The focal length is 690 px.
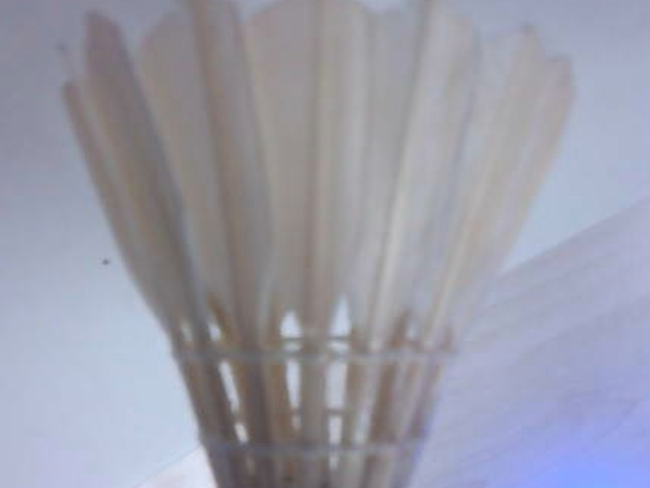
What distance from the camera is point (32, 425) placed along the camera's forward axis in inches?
8.02

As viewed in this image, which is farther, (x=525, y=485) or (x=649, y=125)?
(x=525, y=485)

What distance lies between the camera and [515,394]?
0.840 feet

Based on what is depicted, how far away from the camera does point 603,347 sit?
0.812 feet

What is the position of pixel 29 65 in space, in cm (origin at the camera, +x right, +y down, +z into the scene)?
(-6.8, -4.1, 17.0)

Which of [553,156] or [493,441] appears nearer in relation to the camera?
[553,156]

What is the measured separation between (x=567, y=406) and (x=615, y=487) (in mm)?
45

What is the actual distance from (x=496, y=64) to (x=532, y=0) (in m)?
0.016

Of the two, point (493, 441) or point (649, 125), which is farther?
point (493, 441)

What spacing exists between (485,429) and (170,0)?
188 mm

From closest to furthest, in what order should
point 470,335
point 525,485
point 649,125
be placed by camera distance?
point 649,125 < point 470,335 < point 525,485

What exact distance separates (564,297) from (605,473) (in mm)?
82

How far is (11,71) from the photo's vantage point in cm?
17.1

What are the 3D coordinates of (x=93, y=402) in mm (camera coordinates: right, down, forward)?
(-65, 45, 200)

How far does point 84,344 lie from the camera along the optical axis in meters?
0.194

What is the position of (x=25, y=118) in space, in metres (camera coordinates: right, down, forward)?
(-0.071, -0.029, 0.174)

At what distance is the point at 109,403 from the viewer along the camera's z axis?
200 mm

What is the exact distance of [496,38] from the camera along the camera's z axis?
15.8cm

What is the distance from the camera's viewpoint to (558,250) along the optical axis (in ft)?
0.774

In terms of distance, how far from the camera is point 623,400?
0.255 meters

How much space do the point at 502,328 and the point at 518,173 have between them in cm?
9.5

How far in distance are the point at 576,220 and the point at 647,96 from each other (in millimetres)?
34

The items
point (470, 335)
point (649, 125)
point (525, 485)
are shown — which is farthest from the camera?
point (525, 485)
